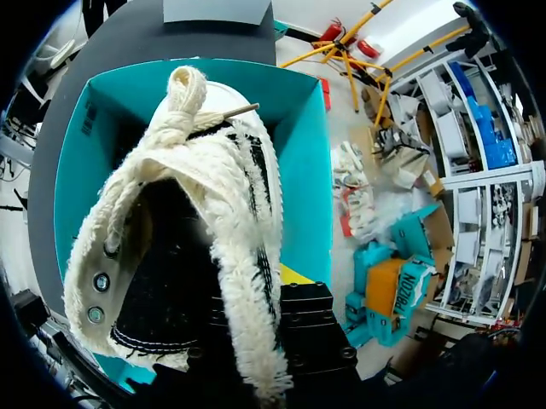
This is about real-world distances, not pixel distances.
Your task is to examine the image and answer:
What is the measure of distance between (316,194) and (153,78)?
0.763ft

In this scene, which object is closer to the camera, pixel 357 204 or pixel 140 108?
pixel 140 108

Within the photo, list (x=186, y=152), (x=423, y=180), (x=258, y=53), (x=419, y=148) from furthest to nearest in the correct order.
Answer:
(x=423, y=180) → (x=419, y=148) → (x=258, y=53) → (x=186, y=152)

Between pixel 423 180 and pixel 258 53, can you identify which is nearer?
pixel 258 53

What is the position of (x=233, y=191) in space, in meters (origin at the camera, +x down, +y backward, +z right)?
(-0.004, -0.064, -0.015)

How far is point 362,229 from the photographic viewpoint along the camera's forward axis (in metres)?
1.184

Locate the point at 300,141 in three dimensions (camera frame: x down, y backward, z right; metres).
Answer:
(-0.075, -0.214, 0.033)

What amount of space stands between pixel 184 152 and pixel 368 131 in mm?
1689

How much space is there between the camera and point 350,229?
1.209 metres

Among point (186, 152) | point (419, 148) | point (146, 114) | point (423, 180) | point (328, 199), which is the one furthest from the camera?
point (423, 180)

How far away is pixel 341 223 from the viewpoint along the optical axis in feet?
4.051

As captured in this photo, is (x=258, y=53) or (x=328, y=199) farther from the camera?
(x=258, y=53)

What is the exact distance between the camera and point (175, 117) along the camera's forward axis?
0.220 ft

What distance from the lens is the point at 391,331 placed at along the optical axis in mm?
835

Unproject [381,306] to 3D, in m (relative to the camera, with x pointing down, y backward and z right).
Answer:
(0.705, -0.909, 0.728)

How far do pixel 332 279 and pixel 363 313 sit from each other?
432 mm

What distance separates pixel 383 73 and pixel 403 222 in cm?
153.9

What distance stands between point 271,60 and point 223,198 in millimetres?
434

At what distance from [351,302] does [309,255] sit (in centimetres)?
133.8

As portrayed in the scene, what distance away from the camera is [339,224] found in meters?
1.233

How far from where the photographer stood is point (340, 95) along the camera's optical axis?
1.389 m

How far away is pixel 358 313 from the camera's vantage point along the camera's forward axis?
3.574 feet

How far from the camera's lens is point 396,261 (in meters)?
1.033
